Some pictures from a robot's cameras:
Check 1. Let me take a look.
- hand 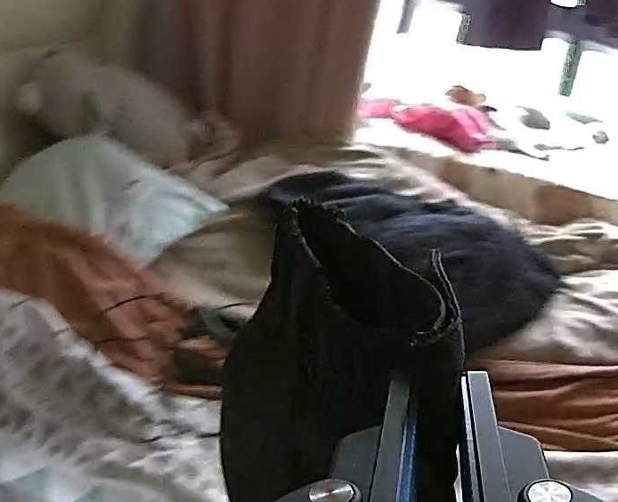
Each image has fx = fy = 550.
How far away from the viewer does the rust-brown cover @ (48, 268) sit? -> 79.8 centimeters
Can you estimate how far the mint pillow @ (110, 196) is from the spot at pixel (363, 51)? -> 76.6 centimeters
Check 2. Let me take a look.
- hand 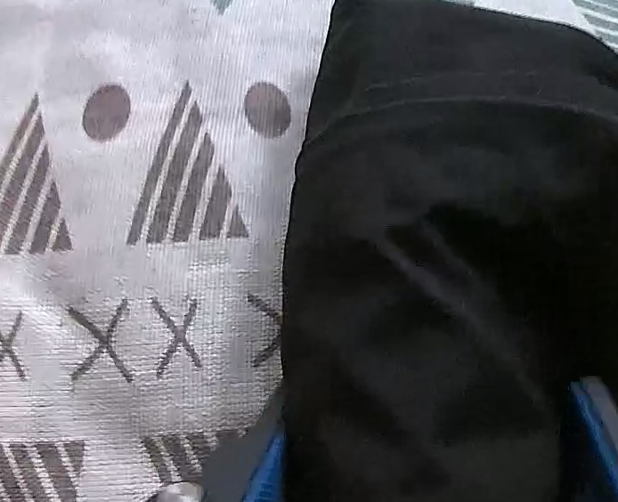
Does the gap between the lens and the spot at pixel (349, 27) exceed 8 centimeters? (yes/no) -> yes
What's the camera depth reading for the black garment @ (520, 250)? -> 10.5 centimeters
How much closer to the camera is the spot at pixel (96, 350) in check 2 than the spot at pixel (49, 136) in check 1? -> 97.4 centimeters
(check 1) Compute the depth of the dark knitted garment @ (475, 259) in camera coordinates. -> 95.6 centimeters
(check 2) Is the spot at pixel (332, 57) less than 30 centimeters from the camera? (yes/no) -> yes
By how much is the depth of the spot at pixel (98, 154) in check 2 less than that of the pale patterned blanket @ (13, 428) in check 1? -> 51.6 centimeters
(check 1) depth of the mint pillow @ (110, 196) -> 92.7 centimeters
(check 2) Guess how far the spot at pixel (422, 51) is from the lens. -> 12.8 centimeters
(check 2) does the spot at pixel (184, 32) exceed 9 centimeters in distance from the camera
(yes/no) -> yes
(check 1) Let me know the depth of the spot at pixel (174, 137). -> 129.6 centimeters
